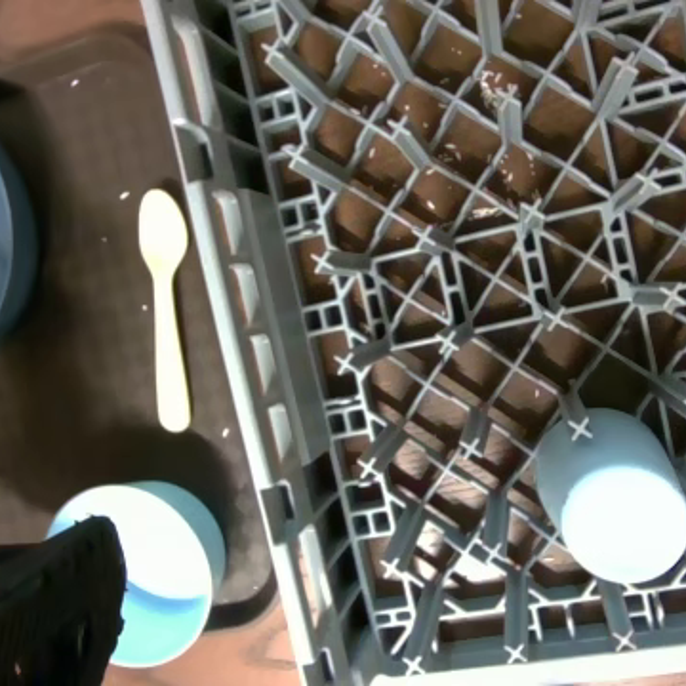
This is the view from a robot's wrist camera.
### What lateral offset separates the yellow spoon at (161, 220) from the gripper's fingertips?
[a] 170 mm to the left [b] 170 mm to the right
[a]

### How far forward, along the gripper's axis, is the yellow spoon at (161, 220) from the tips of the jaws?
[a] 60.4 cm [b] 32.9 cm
[b]

